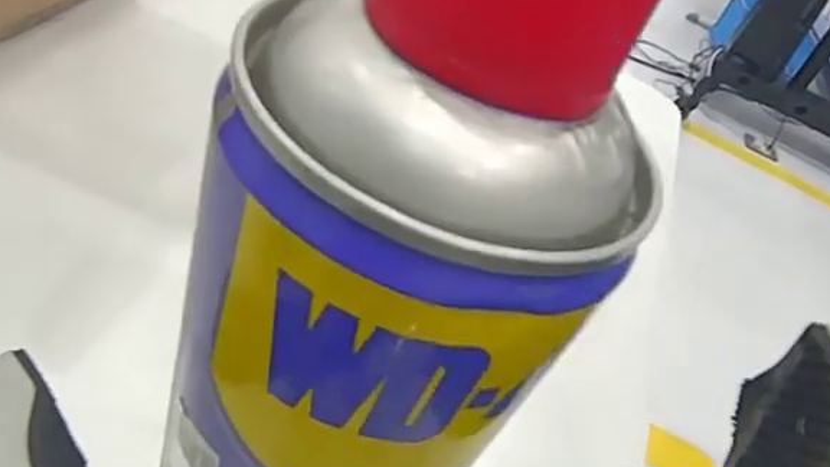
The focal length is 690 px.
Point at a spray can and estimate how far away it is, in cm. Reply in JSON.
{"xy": [431, 186], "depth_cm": 7.6}
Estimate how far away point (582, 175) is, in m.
0.084
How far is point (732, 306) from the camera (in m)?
1.625
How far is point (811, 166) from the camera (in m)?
2.398
